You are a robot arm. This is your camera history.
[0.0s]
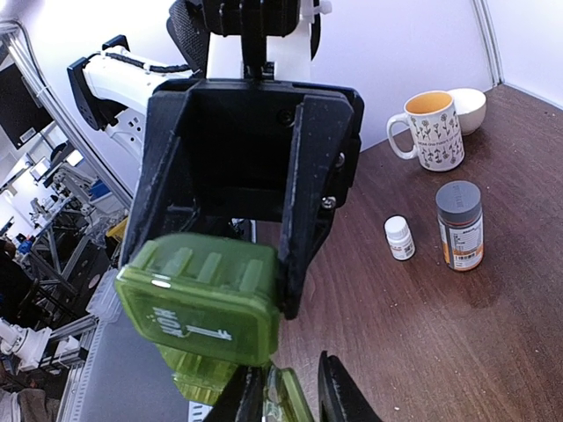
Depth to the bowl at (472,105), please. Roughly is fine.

482mm

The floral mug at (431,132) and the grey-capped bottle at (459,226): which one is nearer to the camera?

the grey-capped bottle

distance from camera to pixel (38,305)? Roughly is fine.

1948mm

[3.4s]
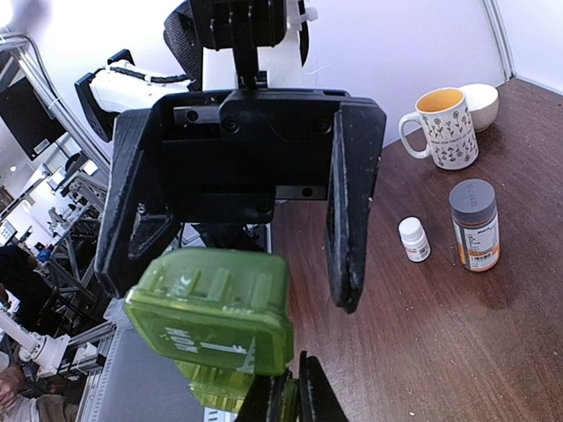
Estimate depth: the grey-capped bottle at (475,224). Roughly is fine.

263mm

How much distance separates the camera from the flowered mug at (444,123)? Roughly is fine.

399mm

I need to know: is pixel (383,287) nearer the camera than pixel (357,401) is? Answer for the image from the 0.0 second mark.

no

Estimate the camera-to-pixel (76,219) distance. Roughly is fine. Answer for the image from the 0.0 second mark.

3544mm

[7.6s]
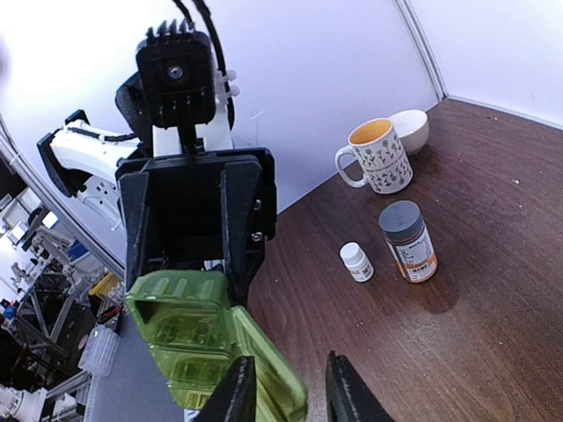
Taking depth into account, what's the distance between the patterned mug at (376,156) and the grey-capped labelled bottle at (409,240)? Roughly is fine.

206mm

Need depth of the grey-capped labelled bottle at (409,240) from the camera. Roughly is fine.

321mm

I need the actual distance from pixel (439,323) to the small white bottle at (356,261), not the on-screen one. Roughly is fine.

143mm

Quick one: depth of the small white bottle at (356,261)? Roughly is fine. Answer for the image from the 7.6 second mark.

405mm

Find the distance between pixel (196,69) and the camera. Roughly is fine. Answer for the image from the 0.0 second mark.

202mm

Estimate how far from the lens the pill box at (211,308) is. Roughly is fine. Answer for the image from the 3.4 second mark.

60mm

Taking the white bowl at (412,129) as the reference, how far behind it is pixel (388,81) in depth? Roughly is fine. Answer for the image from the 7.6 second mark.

113mm

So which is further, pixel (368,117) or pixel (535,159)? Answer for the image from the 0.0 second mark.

pixel (368,117)

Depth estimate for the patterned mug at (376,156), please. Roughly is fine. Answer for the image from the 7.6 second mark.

484mm

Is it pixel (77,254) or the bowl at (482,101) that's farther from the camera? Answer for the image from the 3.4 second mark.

pixel (77,254)

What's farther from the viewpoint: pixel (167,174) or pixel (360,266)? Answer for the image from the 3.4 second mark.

pixel (167,174)

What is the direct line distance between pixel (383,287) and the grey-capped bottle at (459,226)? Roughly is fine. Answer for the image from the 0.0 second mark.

139mm

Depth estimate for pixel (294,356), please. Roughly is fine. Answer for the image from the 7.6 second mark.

390mm

